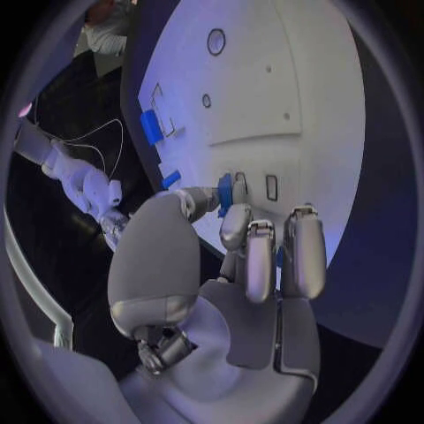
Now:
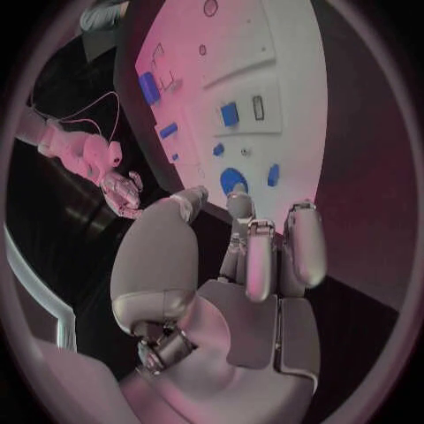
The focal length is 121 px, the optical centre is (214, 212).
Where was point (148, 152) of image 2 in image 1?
[154, 183]
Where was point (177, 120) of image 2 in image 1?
[180, 169]
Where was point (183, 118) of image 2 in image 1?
[187, 170]
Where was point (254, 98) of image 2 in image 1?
[268, 176]
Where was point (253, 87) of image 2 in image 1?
[267, 161]
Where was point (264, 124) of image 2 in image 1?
[277, 206]
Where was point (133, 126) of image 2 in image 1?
[139, 155]
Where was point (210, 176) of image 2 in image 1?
[215, 228]
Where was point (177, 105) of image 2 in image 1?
[180, 154]
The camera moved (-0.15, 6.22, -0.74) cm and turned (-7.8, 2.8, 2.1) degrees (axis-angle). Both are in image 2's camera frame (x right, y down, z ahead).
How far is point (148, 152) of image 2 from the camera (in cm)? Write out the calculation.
In image 1: (154, 183)
Lens distortion: too large to triangulate
Depth by eye ≈ 50.3 cm
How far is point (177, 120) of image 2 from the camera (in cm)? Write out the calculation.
In image 1: (180, 169)
Lens distortion: too large to triangulate
Depth by eye ≈ 22.9 cm
